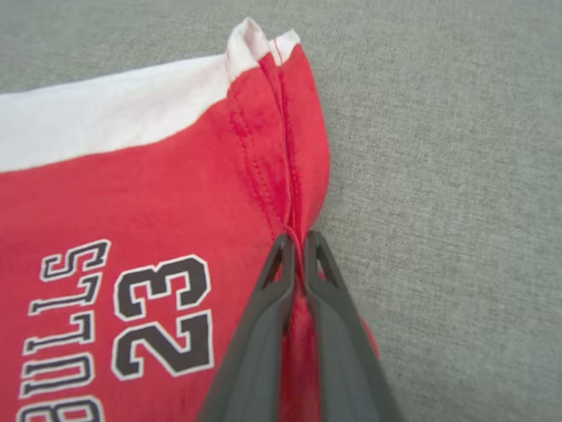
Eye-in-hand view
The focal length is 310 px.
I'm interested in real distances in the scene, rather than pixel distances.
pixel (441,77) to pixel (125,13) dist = 17.1 centimetres.
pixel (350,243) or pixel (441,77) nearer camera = Pixel (350,243).
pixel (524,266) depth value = 10.8 centimetres.
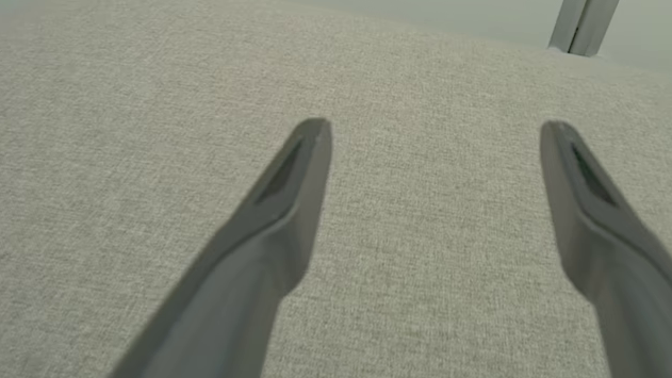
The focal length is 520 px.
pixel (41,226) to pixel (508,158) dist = 22.8 centimetres.
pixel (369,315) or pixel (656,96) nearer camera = Pixel (369,315).
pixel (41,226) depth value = 24.4 centimetres.
